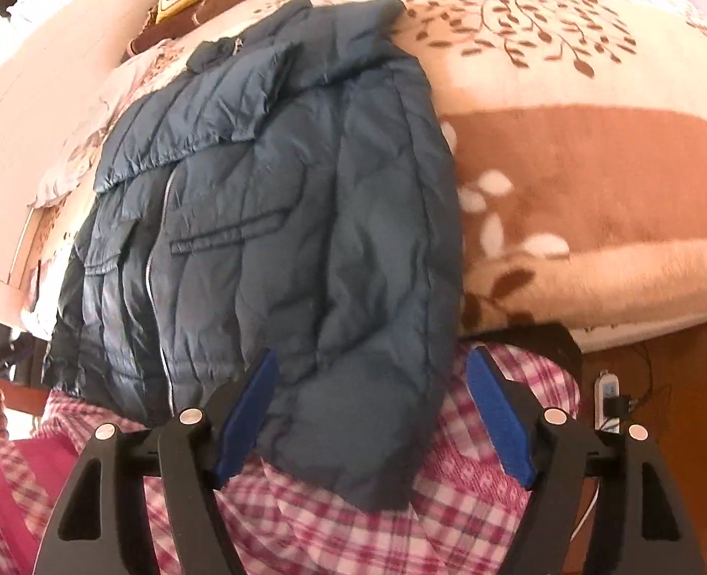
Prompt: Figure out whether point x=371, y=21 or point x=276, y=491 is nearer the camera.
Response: point x=276, y=491

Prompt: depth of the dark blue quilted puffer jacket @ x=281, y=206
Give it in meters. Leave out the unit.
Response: 0.219

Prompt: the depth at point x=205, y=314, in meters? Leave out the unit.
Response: 0.227

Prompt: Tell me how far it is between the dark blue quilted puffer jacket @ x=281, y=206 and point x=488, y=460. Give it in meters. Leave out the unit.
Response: 0.209

